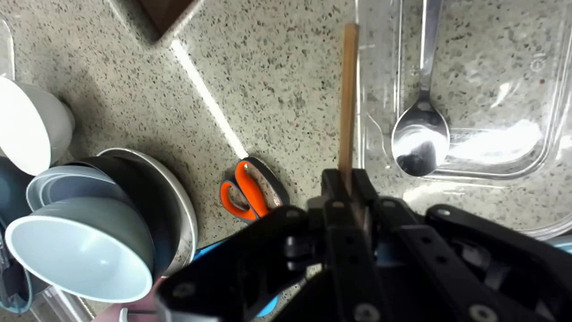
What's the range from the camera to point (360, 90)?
around 26.2cm

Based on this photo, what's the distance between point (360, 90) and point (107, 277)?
around 35.1cm

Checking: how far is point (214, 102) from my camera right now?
around 32.9cm

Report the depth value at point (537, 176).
around 23.0cm

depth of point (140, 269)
around 35.1cm

